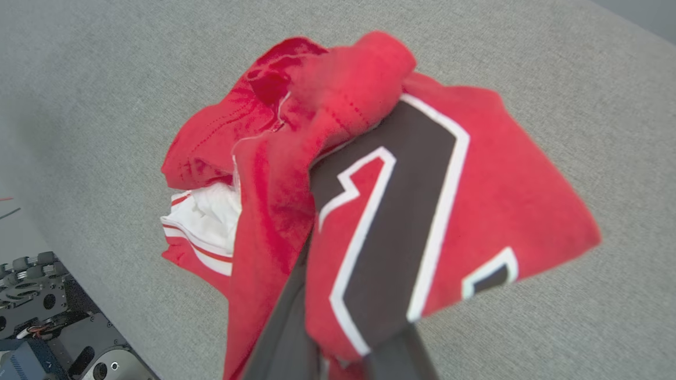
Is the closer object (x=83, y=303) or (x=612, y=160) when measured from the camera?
(x=612, y=160)

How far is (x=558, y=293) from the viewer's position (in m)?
0.177

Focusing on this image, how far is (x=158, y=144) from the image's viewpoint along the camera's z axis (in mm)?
228

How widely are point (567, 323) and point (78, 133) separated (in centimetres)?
40.2

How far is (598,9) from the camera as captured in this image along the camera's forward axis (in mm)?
228

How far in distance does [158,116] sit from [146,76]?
4.5 centimetres

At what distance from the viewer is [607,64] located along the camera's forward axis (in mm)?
216

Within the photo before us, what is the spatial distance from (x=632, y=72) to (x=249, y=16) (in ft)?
1.017

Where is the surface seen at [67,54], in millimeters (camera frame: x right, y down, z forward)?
(-265, -133, 264)

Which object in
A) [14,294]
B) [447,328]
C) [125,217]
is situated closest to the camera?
[447,328]

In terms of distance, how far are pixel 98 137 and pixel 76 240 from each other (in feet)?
0.294

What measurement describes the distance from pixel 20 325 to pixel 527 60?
70.8 cm

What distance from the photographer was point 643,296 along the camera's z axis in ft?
0.568

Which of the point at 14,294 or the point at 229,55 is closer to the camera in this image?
the point at 229,55

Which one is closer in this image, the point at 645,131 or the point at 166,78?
the point at 645,131

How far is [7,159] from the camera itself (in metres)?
0.253

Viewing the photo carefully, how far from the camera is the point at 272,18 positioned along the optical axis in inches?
9.68

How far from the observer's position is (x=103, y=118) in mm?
243

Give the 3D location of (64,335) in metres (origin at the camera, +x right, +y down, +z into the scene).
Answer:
(-0.423, 0.225, 0.407)

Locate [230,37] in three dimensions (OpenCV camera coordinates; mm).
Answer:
(-93, -132, 245)

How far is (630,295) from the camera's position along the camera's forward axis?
17.4 cm

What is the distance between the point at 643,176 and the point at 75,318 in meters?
0.679

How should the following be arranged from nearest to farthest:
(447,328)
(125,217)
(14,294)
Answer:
(447,328) → (125,217) → (14,294)
